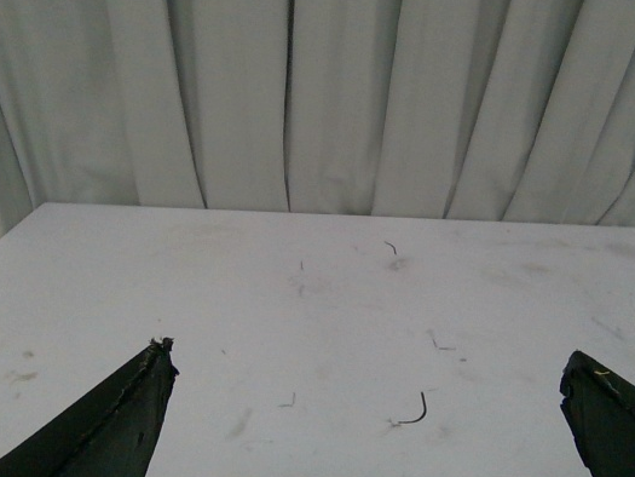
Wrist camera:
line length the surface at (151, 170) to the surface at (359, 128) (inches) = 11.5
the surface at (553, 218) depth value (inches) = 27.7
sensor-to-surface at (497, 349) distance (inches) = 19.1
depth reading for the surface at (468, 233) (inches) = 27.0
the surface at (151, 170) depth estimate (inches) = 26.5
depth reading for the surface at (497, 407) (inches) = 16.5
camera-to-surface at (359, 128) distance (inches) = 25.0
